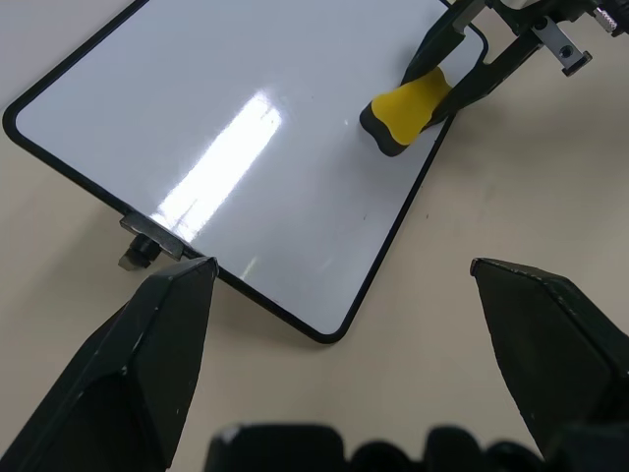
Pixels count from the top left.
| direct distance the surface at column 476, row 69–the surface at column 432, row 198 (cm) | 8.0 |
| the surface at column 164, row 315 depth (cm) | 6.8 |
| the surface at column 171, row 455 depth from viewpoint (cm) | 7.0 |
